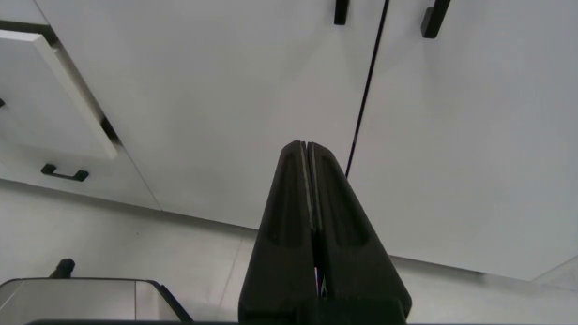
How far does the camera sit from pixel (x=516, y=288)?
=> About 29.4in from the camera.
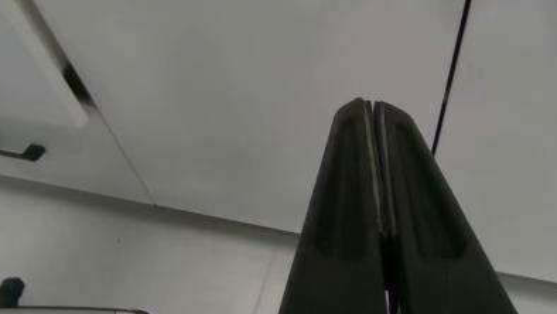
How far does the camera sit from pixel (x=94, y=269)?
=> About 32.5in from the camera.
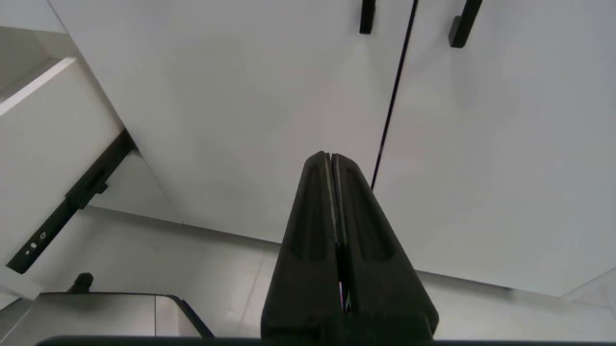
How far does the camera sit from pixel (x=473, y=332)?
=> About 27.1in from the camera.
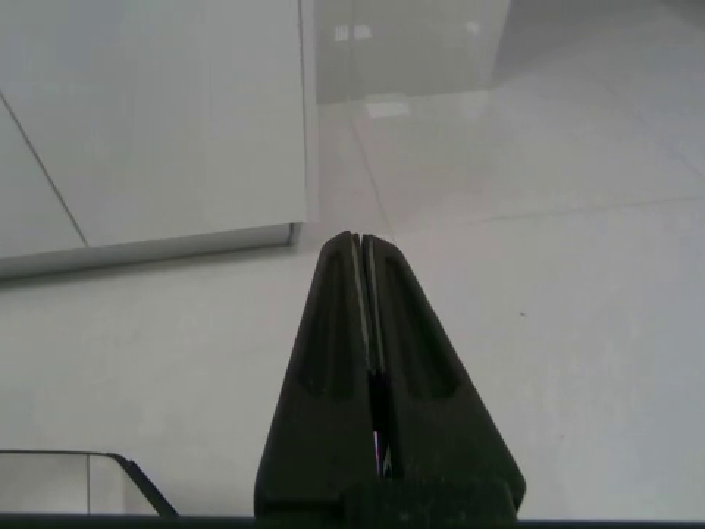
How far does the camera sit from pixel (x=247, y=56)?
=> About 25.2in from the camera.
